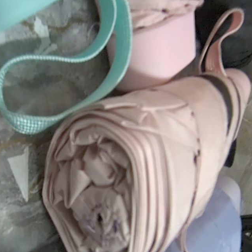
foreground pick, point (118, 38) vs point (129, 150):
Point (129, 150)
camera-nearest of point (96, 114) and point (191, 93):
Point (96, 114)
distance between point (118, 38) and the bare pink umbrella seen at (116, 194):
0.056 metres
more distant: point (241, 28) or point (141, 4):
Point (241, 28)
